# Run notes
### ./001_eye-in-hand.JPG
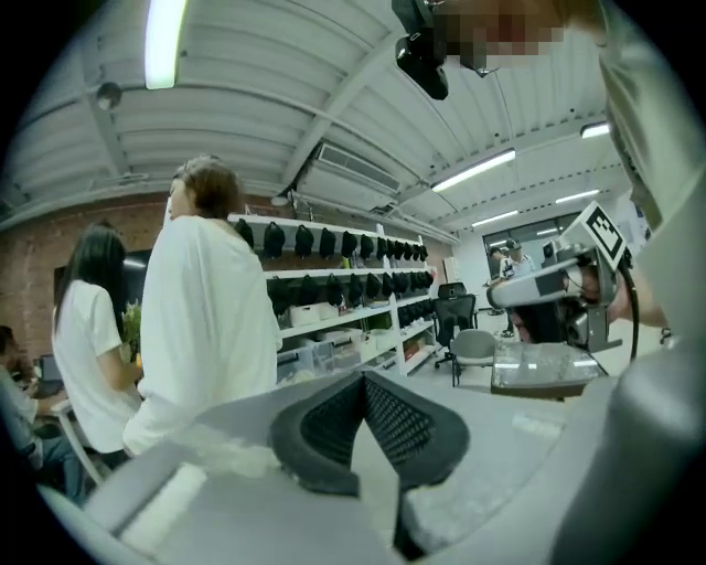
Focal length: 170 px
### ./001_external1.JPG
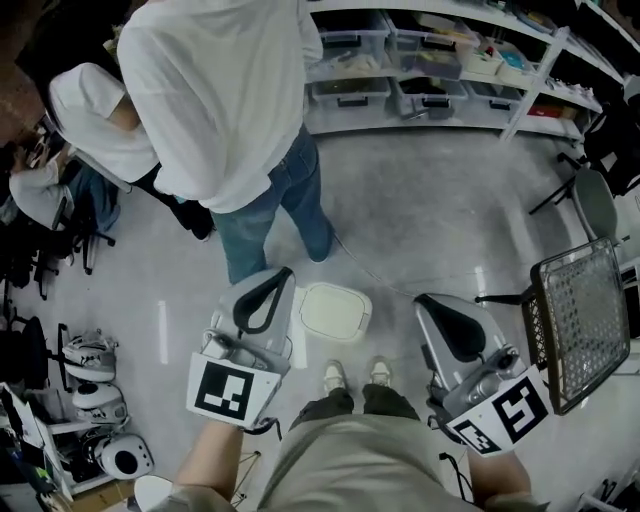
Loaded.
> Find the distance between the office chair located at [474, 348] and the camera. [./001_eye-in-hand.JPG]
3.7 ft
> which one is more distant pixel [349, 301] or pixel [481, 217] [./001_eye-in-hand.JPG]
Pixel [481, 217]
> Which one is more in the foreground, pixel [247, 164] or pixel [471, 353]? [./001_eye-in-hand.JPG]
Pixel [471, 353]
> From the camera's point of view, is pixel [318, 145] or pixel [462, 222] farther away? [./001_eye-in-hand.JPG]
Pixel [462, 222]
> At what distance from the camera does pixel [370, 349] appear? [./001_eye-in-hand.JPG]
5.1 ft
